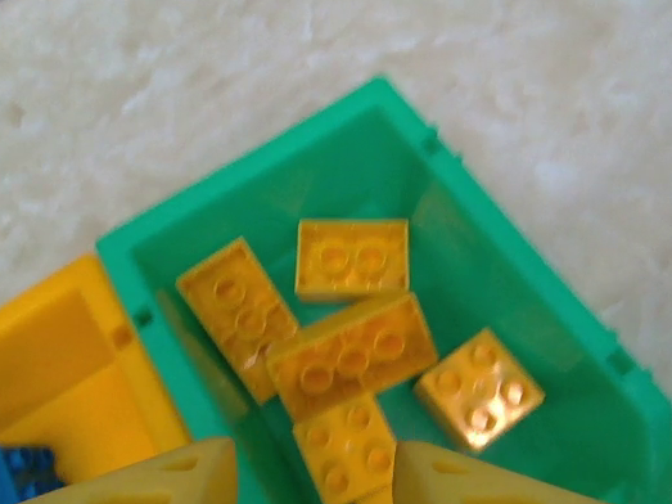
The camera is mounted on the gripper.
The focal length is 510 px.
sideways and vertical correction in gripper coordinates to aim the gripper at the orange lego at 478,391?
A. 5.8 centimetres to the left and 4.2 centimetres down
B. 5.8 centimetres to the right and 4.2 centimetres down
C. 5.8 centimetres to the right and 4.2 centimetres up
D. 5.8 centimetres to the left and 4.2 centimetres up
B. 5.8 centimetres to the right and 4.2 centimetres down
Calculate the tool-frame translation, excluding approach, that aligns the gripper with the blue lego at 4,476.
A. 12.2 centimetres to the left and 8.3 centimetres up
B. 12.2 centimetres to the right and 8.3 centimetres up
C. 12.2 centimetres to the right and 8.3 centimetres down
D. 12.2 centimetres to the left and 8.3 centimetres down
D. 12.2 centimetres to the left and 8.3 centimetres down
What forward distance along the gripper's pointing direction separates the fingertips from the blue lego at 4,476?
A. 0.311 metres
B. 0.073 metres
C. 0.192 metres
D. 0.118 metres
B. 0.073 metres
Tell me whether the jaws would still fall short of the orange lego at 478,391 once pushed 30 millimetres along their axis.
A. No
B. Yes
B. Yes
